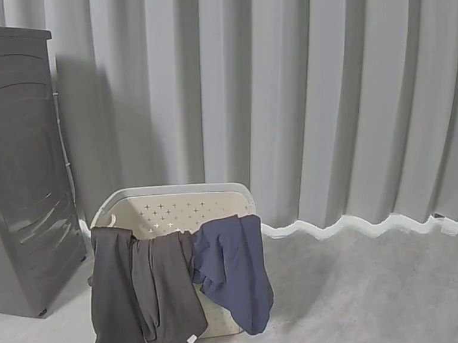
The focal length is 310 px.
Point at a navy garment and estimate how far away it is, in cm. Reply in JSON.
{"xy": [229, 270], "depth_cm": 63.1}
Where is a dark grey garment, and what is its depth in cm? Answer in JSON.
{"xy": [173, 318], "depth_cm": 65.1}
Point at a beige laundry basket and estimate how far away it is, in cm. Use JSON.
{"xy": [145, 210], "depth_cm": 87.3}
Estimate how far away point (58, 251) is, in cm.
94.6
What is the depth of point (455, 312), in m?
0.820
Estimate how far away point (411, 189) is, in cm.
122.5
